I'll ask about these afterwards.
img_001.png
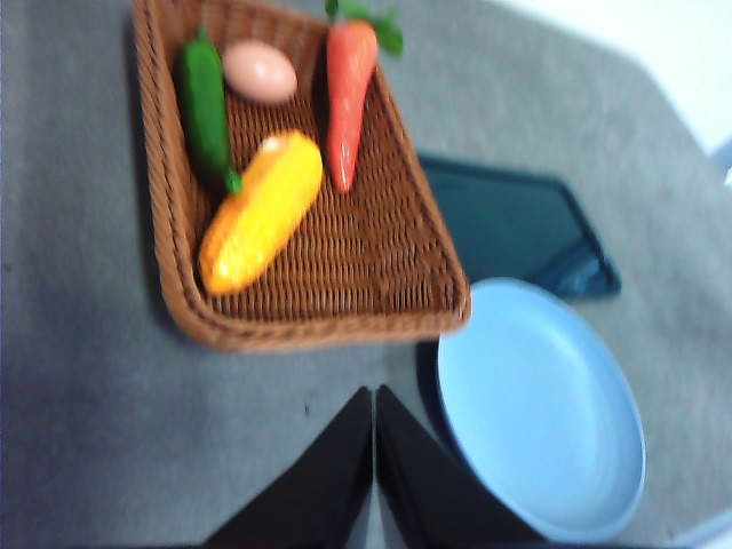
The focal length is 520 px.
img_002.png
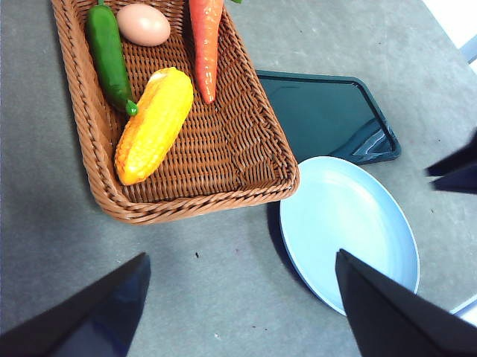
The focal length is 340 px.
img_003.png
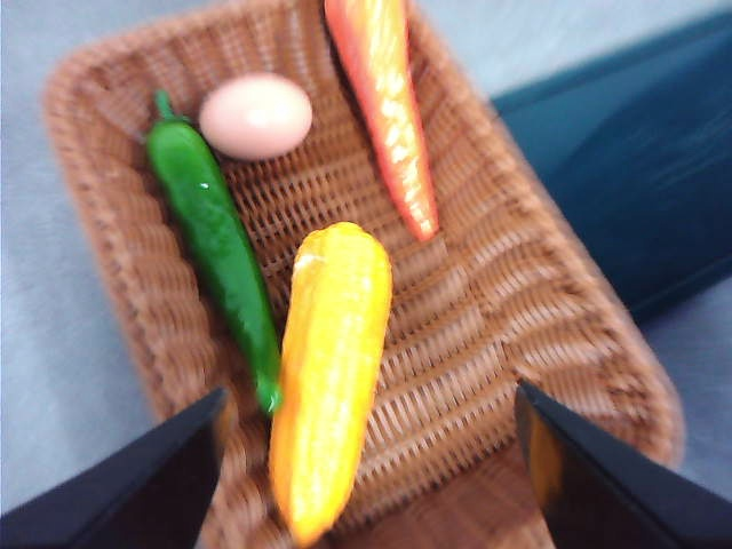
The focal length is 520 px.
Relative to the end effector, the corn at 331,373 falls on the left.
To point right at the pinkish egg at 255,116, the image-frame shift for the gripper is up.
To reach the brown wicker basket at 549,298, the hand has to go right.
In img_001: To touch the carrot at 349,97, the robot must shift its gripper 2 centimetres left, 6 centimetres up and 33 centimetres forward.
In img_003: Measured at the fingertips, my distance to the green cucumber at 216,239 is 16 centimetres.
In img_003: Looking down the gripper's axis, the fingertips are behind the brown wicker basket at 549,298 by 13 centimetres.
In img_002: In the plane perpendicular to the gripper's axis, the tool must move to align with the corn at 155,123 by 8 centimetres left and 1 centimetre up.
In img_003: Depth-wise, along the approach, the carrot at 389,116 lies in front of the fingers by 18 centimetres.
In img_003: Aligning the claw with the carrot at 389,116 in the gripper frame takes 1 centimetre right and 5 centimetres up.
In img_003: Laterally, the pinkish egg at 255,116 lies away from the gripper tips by 6 centimetres left.
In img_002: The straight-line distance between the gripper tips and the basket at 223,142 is 28 centimetres.
